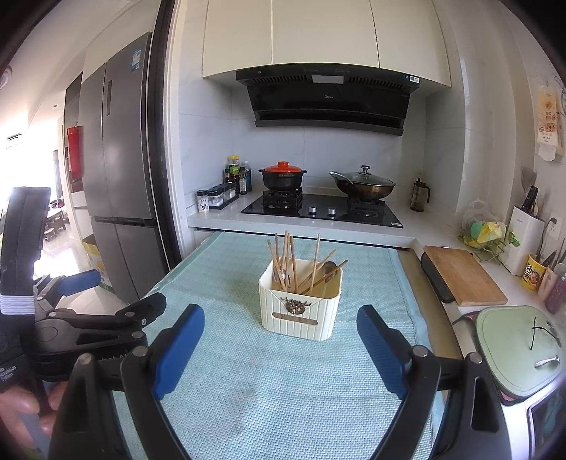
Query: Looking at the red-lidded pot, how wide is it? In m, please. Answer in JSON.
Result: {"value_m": 0.208}
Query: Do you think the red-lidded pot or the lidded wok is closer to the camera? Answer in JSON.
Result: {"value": "lidded wok"}
